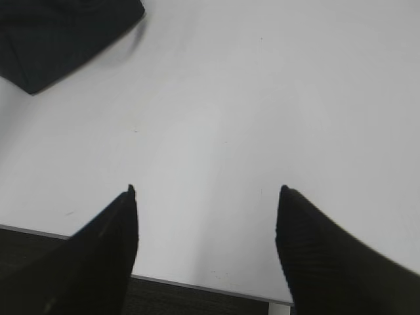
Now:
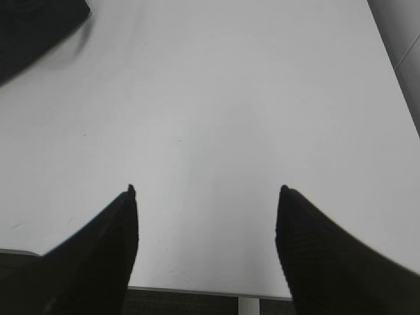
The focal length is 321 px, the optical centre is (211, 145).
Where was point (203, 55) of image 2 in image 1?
[252, 57]
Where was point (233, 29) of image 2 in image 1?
[284, 31]
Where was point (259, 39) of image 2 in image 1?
[311, 42]
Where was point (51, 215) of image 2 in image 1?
[102, 206]
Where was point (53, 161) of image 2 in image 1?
[105, 154]
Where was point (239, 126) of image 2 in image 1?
[287, 130]
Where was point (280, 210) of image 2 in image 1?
on the gripper
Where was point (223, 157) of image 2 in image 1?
[269, 160]
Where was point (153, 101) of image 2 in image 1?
[201, 101]
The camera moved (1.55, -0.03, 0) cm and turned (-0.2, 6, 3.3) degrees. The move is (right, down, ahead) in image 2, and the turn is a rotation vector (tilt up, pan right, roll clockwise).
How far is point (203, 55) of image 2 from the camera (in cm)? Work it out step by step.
In image 1: (252, 57)
Lens distortion: small
With the camera's turn undone = (252, 57) rotated by (0.2, -6, -3.3) degrees = (213, 55)
Parallax in x = 213 - 203 = 10 px
Pixels from centre = 213 - 211 = 2 px
Depth = (focal length × move right - pixels from centre × move ahead) / parallax = (321 × 1.55 - 2 × 0) / 10 = (497.55 - 0) / 10 = 497.55 / 10 = 49.8 cm
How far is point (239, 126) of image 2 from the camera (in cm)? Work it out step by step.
In image 1: (287, 130)
Lens distortion: small
With the camera's turn undone = (287, 130) rotated by (0.2, -6, -3.3) degrees = (251, 126)
Parallax in x = 251 - 239 = 12 px
Pixels from centre = 251 - 211 = 40 px
Depth = (focal length × move right - pixels from centre × move ahead) / parallax = (321 × 1.55 - 40 × 0) / 12 = (497.55 - 0) / 12 = 497.55 / 12 = 41.5 cm
